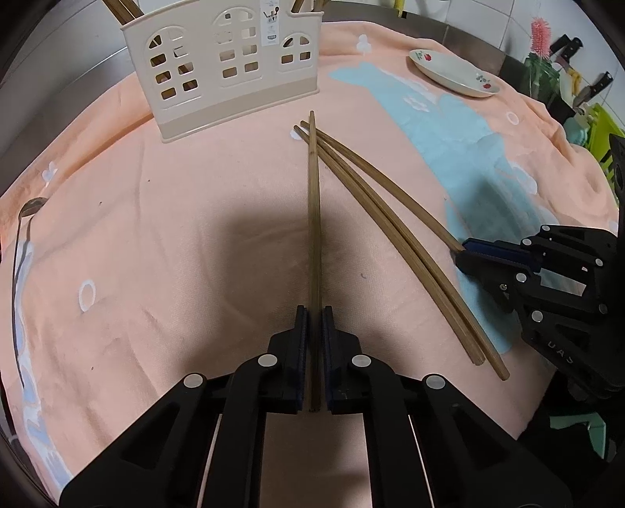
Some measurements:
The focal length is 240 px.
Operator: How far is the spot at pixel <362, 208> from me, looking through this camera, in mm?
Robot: Approximately 163 millimetres.
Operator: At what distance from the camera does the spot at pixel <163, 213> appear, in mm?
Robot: Approximately 157 millimetres.
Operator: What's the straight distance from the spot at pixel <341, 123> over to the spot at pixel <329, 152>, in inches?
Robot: Approximately 2 inches.
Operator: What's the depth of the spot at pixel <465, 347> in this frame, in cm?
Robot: Approximately 12 centimetres.
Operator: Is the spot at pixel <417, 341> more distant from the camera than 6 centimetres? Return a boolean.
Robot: True
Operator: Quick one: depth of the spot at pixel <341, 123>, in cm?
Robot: Approximately 21 centimetres.
